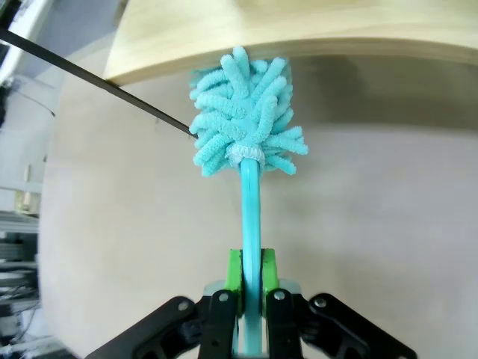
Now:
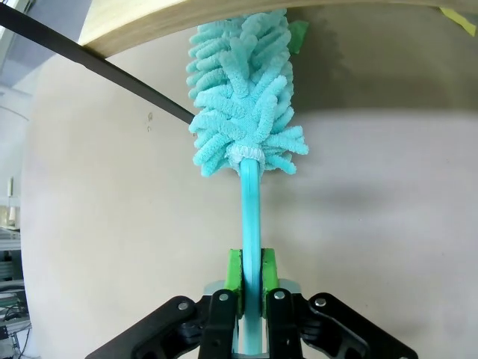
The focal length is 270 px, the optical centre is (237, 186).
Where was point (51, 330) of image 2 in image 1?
[59, 297]
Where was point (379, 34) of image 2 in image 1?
[346, 60]
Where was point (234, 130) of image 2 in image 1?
moved
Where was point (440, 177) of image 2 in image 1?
[385, 182]
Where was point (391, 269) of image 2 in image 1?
[336, 256]
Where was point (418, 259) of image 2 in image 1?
[361, 250]
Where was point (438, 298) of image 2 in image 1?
[380, 288]
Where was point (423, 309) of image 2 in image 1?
[366, 295]
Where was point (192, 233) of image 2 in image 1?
[183, 215]
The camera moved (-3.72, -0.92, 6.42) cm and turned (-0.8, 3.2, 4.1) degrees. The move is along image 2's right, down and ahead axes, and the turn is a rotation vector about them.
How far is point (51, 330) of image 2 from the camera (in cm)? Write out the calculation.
In image 1: (59, 297)
Lens distortion: too large to triangulate
Depth ≈ 33.2 cm
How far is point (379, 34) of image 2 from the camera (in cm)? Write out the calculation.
In image 1: (346, 60)
Lens distortion: too large to triangulate
Depth ≈ 20.1 cm
